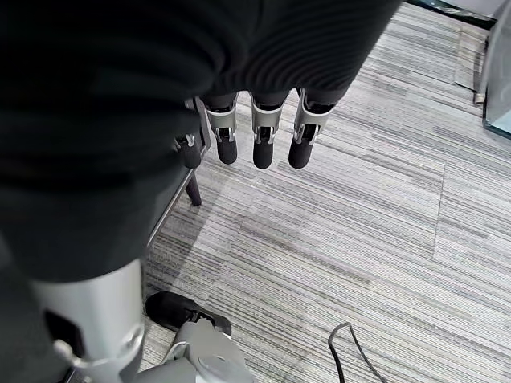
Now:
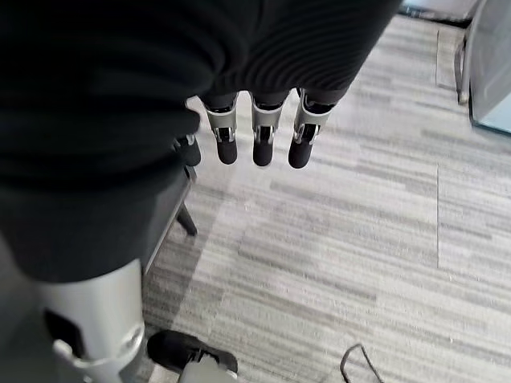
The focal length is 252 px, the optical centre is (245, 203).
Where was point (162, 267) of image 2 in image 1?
[165, 233]
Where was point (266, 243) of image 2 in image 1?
[268, 220]
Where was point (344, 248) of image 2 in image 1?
[344, 232]
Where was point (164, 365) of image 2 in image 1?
[161, 325]
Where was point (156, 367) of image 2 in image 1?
[153, 324]
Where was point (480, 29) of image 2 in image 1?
[504, 31]
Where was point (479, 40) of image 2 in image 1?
[501, 43]
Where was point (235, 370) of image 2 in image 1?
[229, 333]
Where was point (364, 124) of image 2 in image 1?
[378, 114]
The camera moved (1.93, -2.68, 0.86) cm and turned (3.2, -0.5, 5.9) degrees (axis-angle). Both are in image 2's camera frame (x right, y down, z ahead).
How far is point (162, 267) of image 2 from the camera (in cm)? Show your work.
In image 1: (165, 233)
Lens distortion: small
Without the rotation = (165, 233) rotated by (-3.2, 0.5, -5.9) degrees = (171, 255)
Shift in y = 255 − 267 = -12 px
Pixels from centre = 255 − 203 = 52 px
Depth = (focal length × move down − pixels from centre × move ahead) / shift = (252 × (-2.68) − 52 × 0.86) / (-12) = (-675.36 − 44.72) / (-12) = -720.08 / (-12) = 60.0 cm
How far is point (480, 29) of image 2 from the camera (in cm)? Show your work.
In image 1: (504, 31)
Lens distortion: too large to triangulate
Depth by eye ≈ 83.0 cm
